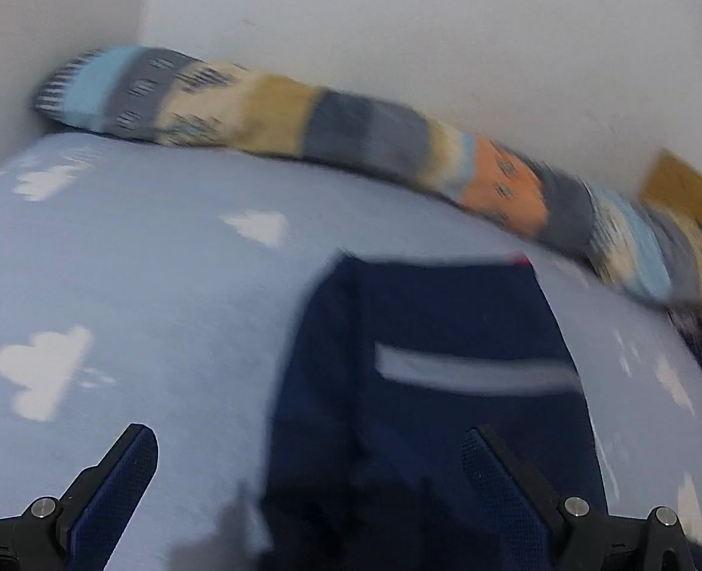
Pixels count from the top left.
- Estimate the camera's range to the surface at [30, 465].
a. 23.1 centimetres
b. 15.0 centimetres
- b. 15.0 centimetres
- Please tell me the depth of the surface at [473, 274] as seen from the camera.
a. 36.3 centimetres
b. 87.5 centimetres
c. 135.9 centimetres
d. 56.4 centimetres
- a. 36.3 centimetres
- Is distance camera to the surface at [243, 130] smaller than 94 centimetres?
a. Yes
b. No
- a. Yes
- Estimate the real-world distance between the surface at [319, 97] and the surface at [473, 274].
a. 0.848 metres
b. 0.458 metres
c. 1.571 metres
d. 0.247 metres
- b. 0.458 metres
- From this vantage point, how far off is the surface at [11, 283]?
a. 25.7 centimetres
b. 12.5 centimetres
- a. 25.7 centimetres
